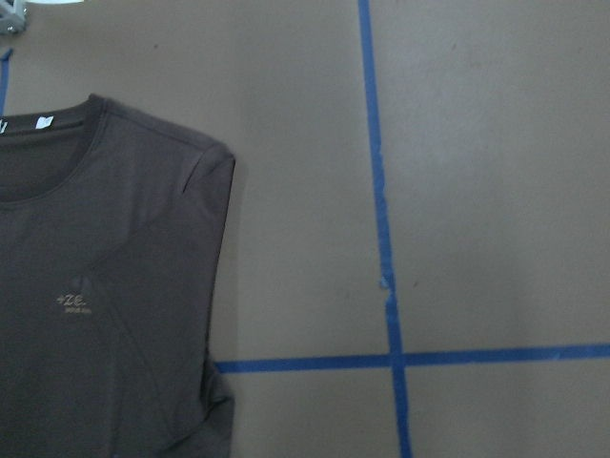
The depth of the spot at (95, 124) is 45 centimeters.
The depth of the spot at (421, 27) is 40 centimeters.
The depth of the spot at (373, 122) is 39 centimeters.
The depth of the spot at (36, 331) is 41 centimeters.
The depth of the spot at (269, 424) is 35 centimeters.
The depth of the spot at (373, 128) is 39 centimeters.
